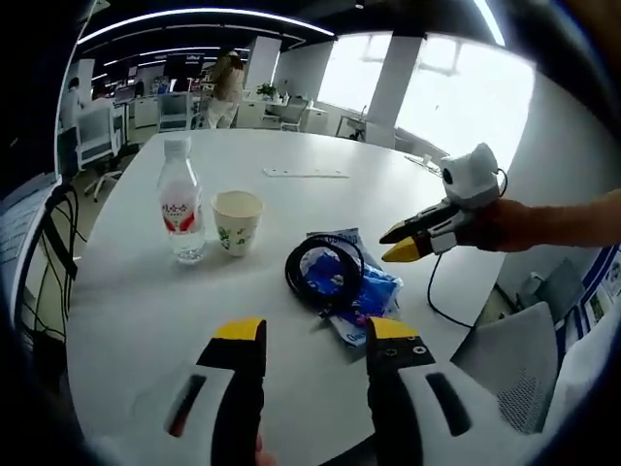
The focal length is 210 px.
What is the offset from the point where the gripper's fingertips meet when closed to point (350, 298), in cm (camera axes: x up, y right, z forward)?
(-3.8, 4.7, 13.3)

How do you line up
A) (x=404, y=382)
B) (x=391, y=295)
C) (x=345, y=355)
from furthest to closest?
(x=391, y=295)
(x=345, y=355)
(x=404, y=382)

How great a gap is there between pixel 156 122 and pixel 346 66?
11.922 ft

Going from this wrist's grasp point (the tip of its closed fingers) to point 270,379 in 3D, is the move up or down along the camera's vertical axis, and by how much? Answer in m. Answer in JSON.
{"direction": "down", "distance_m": 0.104}

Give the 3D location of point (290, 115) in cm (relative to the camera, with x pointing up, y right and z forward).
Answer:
(156.0, -35.2, 241.6)

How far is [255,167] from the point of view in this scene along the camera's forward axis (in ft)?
1.848

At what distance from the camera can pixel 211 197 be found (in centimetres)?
39.4

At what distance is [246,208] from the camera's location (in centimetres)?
29.4

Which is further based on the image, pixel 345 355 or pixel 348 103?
pixel 348 103

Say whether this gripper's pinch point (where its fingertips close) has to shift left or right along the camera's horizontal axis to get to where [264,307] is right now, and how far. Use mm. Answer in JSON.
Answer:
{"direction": "left", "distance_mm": 64}

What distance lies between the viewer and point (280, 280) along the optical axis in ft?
0.922

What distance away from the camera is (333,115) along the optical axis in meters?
3.307

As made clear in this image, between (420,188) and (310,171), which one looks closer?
(310,171)

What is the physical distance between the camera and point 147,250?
9.49 inches

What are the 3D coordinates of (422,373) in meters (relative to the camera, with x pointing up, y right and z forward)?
(-0.054, 0.040, 0.056)

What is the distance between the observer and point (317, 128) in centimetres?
323.6

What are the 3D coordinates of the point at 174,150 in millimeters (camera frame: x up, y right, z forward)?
(84, -150, 164)

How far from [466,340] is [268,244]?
1.295 feet

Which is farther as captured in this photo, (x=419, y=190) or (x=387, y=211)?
(x=419, y=190)

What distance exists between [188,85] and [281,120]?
143.3 centimetres

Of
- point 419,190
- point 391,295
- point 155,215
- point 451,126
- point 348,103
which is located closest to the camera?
point 391,295

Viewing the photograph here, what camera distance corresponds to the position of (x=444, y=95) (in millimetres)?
1890

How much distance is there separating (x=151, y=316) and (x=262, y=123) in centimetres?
321.7

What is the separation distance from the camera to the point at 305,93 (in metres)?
4.309

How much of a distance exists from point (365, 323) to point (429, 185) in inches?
38.03

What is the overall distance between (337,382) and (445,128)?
295.0 cm

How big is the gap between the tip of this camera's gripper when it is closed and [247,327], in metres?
0.046
